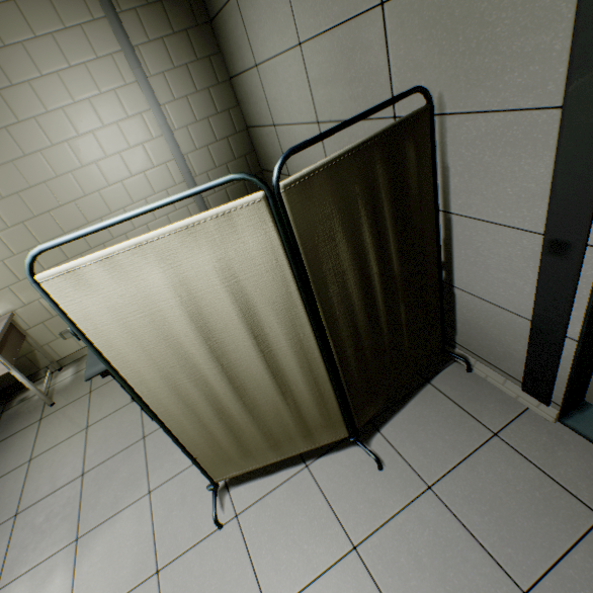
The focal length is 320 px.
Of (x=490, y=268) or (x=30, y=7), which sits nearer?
(x=490, y=268)

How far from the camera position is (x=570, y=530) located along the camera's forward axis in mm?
1500

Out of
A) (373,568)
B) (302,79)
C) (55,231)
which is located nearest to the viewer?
(373,568)

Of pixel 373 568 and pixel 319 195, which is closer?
pixel 319 195

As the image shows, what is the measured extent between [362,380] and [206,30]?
3.61 metres

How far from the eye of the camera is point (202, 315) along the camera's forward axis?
52.1 inches

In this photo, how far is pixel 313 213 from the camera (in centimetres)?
126

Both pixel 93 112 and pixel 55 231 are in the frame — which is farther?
pixel 55 231

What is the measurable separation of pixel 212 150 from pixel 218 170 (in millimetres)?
222

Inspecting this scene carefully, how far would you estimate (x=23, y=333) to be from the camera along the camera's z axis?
3.42 meters

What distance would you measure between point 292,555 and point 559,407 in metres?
1.62

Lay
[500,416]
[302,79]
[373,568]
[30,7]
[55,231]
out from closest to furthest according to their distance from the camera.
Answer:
[373,568] < [500,416] < [302,79] < [30,7] < [55,231]

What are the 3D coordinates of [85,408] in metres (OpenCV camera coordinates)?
(-2.06, 1.09, 3.09)

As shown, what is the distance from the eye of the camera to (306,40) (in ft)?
6.80

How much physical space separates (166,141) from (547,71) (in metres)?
3.26

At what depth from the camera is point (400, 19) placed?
1459 mm

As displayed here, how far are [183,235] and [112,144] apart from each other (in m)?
2.82

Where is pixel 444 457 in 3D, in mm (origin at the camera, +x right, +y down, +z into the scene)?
(837, 915, 1876)

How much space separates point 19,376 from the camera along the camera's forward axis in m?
3.01

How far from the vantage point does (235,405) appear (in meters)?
1.62

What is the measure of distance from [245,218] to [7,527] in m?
2.96

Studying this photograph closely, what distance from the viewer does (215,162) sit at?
3.68 meters

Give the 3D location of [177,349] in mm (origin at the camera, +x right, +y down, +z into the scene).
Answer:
(-516, 229, 1384)
